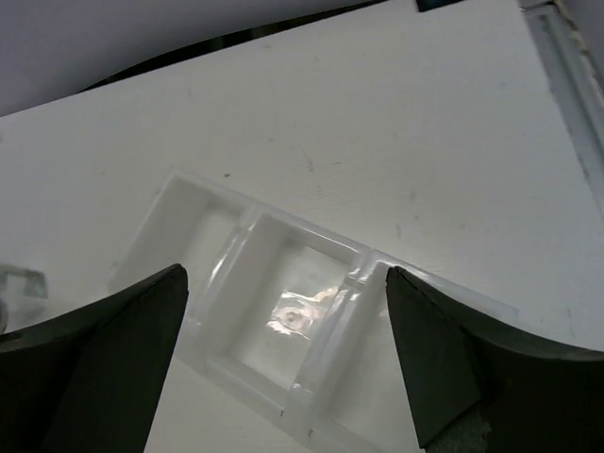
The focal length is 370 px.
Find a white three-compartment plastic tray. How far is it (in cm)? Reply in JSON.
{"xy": [286, 326], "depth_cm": 39.7}
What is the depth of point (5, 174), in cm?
60.2
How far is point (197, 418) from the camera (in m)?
0.392
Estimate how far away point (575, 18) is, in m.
0.445
